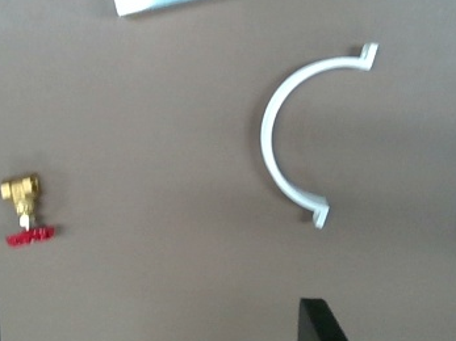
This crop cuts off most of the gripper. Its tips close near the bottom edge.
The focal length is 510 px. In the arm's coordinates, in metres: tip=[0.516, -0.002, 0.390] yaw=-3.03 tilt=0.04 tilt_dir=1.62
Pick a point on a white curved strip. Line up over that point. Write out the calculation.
White curved strip: pixel (314, 203)
Where the gripper would land: (172, 144)
Gap right in the image ≈ 0.151 m
Gap up in the image ≈ -0.063 m
Image right, in the arm's axes = (cos(yaw), sin(yaw)) = (cos(-3.03), sin(-3.03)) = (-0.994, -0.111)
Image up, in the arm's axes = (-sin(yaw), cos(yaw)) = (0.111, -0.994)
Move = gap right × image right + gap up × image up = 0.151 × (-0.994, -0.111) + (-0.063) × (0.111, -0.994) = (-0.157, 0.046) m
Goal = tip + move = (0.516, -0.002) + (-0.157, 0.046) = (0.359, 0.044) m
Length of the move = √((-0.157)² + 0.046²) = 0.164 m
Lined up before the move (within 0.02 m)? 0.164 ≥ 0.02, so no
